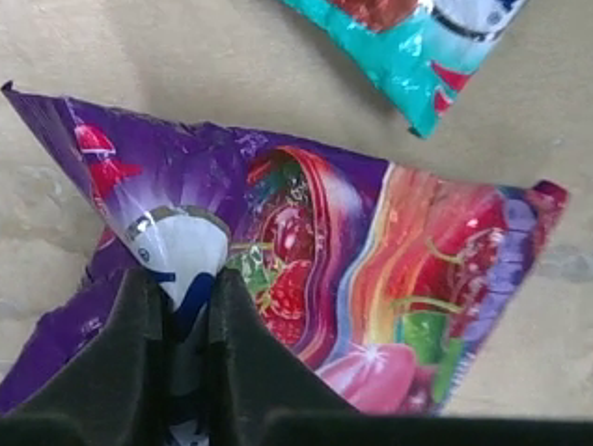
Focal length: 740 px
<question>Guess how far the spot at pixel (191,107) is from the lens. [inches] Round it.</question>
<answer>Around 7in</answer>
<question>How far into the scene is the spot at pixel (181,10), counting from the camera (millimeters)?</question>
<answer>Around 177mm</answer>
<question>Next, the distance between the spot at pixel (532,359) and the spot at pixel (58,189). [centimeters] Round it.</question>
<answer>Around 16cm</answer>
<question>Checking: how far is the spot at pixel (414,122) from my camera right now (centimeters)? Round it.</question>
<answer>Around 18cm</answer>
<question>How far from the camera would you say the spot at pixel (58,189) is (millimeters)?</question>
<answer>Around 190mm</answer>
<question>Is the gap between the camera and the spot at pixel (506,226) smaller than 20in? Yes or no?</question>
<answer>Yes</answer>
